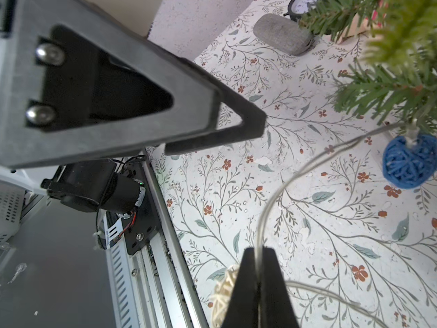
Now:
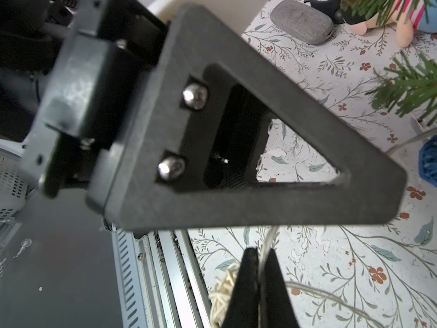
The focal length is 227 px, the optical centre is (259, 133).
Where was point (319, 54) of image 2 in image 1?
[299, 64]
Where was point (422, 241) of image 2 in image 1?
[400, 237]
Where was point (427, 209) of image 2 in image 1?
[403, 206]
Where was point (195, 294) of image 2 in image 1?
[188, 305]
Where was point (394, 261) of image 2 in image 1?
[374, 258]
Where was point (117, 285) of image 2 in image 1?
[112, 302]
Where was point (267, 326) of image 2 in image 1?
on the gripper
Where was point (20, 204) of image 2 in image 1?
[15, 228]
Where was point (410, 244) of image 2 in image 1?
[389, 241]
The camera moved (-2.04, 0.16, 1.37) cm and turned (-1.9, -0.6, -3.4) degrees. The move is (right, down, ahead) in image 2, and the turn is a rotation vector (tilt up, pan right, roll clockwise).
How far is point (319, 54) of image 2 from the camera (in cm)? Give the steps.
Match in image 1: (299, 64)
Lens distortion: small, but non-square pixels can throw off triangulation
Depth ≈ 43.1 cm
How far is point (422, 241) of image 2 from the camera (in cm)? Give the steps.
Match in image 1: (400, 237)
Lens distortion: small, but non-square pixels can throw off triangulation
Depth ≈ 24.0 cm
